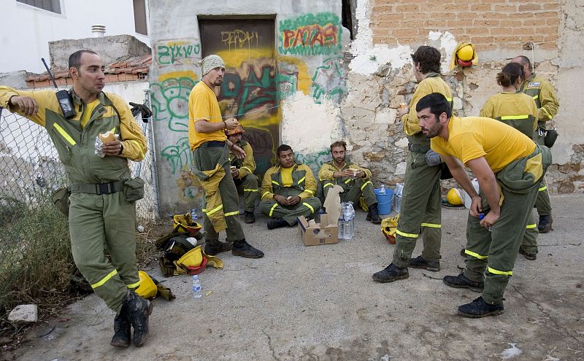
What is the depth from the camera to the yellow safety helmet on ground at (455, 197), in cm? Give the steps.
Edge pixels: (454, 187), (454, 206)
True span across the view ≈ 27.1 cm
Span in the image = 206 − 187 = 19 px
Focal length ≈ 440 px
Depth = focal length × true span ÷ span in the image = 440 × 27.1 ÷ 19 = 627.6 cm
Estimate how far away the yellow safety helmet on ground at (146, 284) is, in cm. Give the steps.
Edge pixels: (145, 271), (145, 298)
True span across the view ≈ 23.0 cm
Span in the image = 298 − 271 = 27 px
Depth = focal length × true span ÷ span in the image = 440 × 23.0 ÷ 27 = 374.8 cm
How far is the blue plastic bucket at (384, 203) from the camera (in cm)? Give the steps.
Edge pixels: (384, 187), (384, 215)
True span across the view ≈ 39.8 cm
Span in the image = 215 − 187 = 28 px
Depth = focal length × true span ÷ span in the image = 440 × 39.8 ÷ 28 = 625.4 cm
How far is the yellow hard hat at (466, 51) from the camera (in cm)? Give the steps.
Edge pixels: (456, 52), (474, 52)
True span across the view ≈ 26.0 cm
Span in the image = 474 − 456 = 18 px
Depth = focal length × true span ÷ span in the image = 440 × 26.0 ÷ 18 = 635.6 cm
